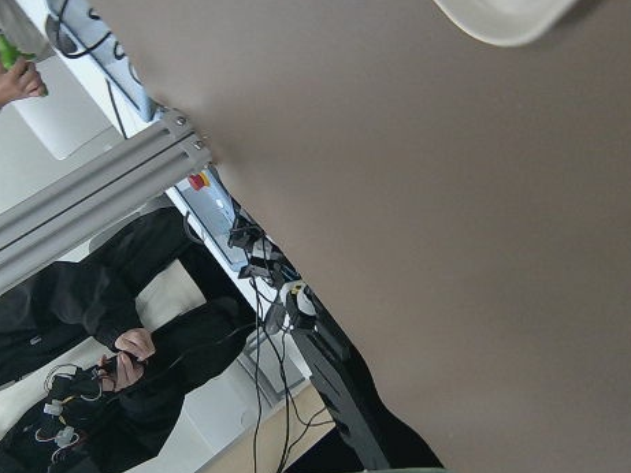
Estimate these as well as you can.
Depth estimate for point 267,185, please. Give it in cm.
61.2
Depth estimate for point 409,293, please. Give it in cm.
51.5
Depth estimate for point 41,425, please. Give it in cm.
116.9
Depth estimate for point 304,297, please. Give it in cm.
83.4
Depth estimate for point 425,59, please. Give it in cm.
34.3
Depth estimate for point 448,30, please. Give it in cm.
31.8
